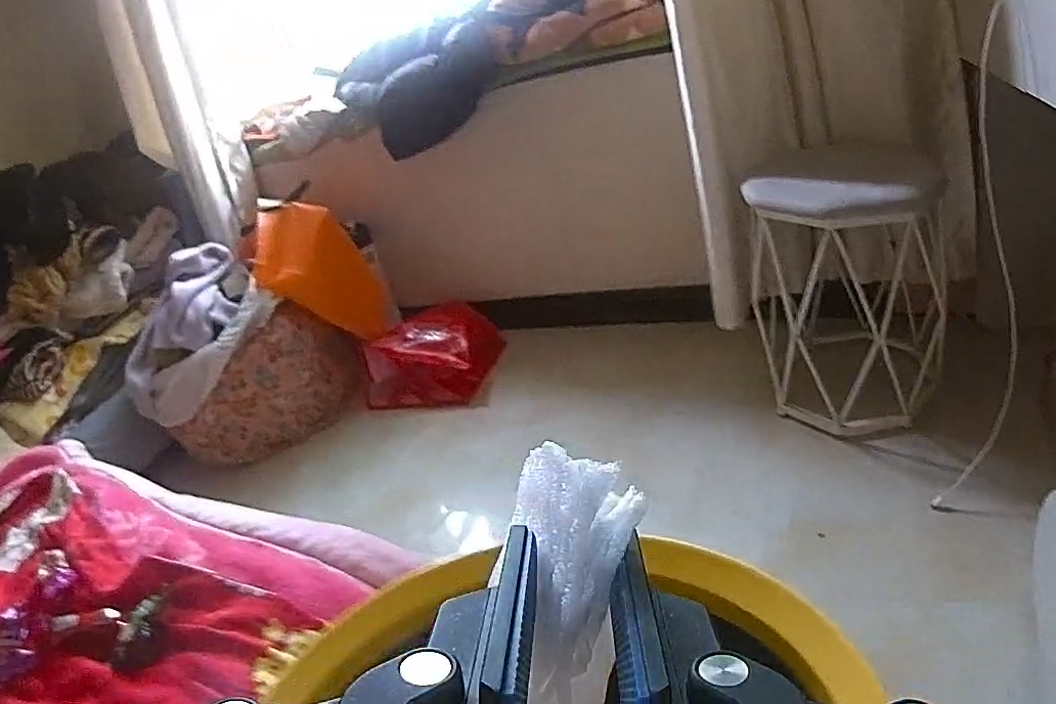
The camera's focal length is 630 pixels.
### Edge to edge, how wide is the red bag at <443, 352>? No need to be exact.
I'd estimate 0.4 m.

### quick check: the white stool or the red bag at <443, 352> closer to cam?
The white stool is closer.

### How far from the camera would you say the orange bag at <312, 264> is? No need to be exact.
I'd say 1.4 m.

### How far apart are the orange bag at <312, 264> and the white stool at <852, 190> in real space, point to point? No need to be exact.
Approximately 1.2 m.

